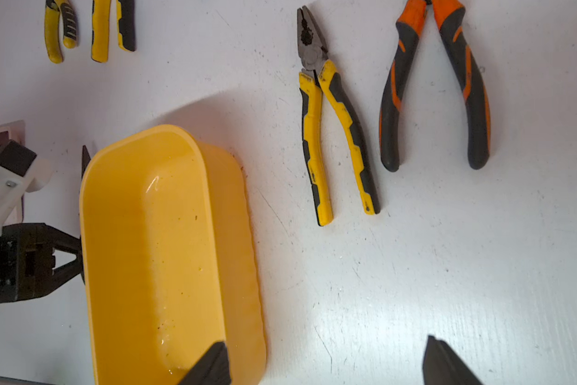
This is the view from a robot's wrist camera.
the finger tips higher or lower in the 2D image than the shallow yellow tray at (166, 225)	lower
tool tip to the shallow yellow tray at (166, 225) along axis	22.3 cm
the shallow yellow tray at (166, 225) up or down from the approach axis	down
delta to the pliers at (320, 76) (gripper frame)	1.4 cm to the left, 4.5 cm up and 20.5 cm forward
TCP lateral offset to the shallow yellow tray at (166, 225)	18.8 cm to the left
